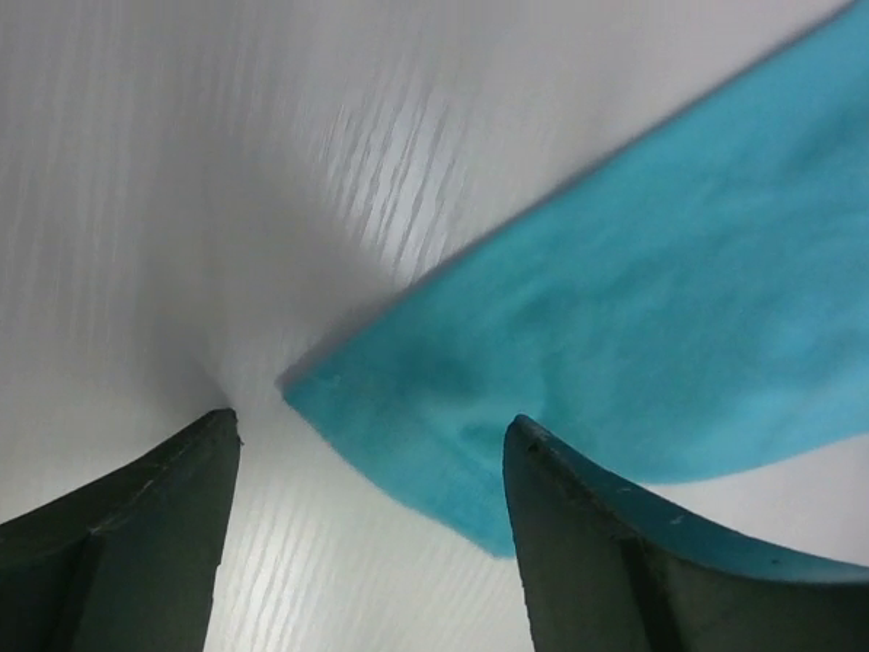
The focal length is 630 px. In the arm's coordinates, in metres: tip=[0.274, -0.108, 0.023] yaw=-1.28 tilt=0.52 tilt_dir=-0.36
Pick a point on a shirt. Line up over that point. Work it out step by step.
Shirt: pixel (667, 304)
Where the gripper would land: (349, 406)
Gap right in the picture ≈ 0.087 m
Gap up in the picture ≈ 0.020 m
Picture right, in the arm's axes = (cos(yaw), sin(yaw)) = (cos(-1.28), sin(-1.28)) = (0.287, -0.958)
Picture up, in the arm's axes = (-sin(yaw), cos(yaw)) = (0.958, 0.287)
Move = gap right × picture right + gap up × picture up = 0.087 × (0.287, -0.958) + 0.020 × (0.958, 0.287) = (0.044, -0.078) m
Goal = tip + move = (0.274, -0.108) + (0.044, -0.078) = (0.318, -0.186) m
Distance to move = √(0.044² + (-0.078)²) = 0.090 m
Lined up to begin with (within 0.02 m)? 0.090 ≥ 0.02, so no
